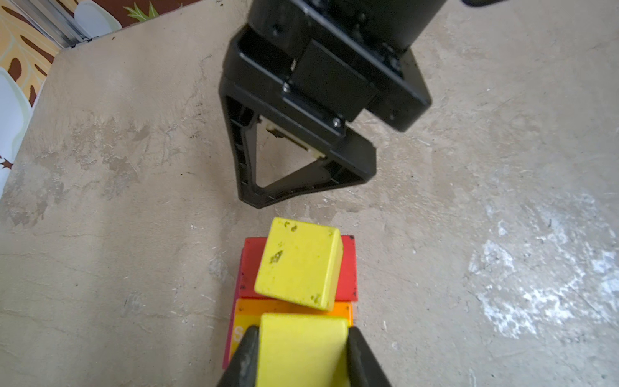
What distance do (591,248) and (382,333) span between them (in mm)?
125

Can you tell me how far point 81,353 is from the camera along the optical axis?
18.0 centimetres

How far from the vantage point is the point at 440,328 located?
147mm

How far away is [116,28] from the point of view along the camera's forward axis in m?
0.422

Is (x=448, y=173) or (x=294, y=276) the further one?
(x=448, y=173)

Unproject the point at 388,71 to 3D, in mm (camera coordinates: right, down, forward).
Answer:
(25, -37, 85)

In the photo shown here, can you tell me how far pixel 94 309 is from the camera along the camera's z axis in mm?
191

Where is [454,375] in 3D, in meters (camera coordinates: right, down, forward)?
(0.076, 0.090, 0.138)

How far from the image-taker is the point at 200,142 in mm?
236

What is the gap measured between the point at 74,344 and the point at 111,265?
5.4cm

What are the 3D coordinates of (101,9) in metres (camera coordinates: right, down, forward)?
(-0.326, -0.269, 0.396)

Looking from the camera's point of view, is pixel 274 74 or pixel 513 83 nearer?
pixel 274 74

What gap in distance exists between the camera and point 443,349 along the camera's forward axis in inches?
5.62

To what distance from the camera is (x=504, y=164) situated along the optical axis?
0.578 feet

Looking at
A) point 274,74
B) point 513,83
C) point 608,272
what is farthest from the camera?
point 513,83

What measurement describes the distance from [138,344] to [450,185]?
237 mm

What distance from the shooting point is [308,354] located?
0.083 metres

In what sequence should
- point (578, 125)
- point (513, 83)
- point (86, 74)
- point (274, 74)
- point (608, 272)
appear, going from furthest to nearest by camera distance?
point (86, 74), point (513, 83), point (578, 125), point (608, 272), point (274, 74)

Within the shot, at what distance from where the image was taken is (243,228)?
0.635 feet

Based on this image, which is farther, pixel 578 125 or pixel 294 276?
pixel 578 125

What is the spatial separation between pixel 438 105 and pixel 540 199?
89 millimetres

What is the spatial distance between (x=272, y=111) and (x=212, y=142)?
16.2 cm

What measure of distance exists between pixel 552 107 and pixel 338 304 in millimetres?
199
